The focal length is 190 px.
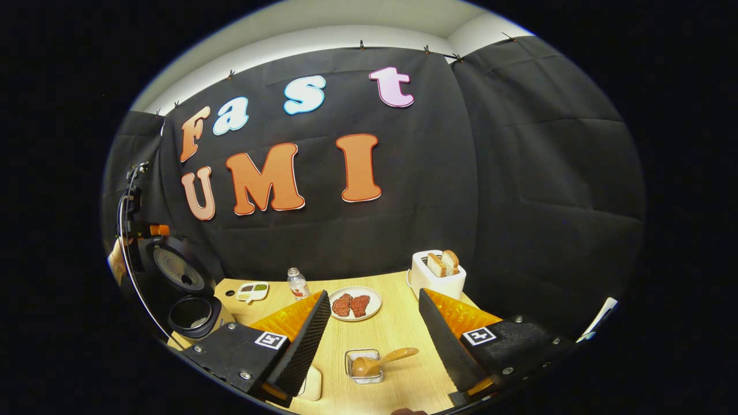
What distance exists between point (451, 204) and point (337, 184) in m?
0.536

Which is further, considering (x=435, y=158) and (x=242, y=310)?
(x=435, y=158)

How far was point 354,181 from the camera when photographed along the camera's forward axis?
0.745m

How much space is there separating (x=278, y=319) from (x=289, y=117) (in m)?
0.821

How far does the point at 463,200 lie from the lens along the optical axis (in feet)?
2.706

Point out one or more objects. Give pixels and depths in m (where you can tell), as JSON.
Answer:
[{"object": "chopstick holder", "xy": [368, 379]}, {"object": "table", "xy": [398, 328], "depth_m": 0.431}]

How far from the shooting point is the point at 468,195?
0.822 meters

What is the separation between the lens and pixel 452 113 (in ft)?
2.372

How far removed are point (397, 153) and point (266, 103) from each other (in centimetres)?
67.2

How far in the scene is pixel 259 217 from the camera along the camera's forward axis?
0.716 m

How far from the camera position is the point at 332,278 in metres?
0.836

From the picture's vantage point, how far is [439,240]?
857 mm

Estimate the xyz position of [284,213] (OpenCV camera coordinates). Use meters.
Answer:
(-0.369, 0.009, 0.731)

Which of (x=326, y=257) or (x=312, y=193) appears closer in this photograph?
(x=312, y=193)

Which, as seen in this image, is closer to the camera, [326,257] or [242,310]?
[242,310]

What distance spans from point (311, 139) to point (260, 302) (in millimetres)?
799

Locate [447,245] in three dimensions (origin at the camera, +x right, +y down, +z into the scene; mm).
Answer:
(392, 198, 868)

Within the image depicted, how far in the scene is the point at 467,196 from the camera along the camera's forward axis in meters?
0.822
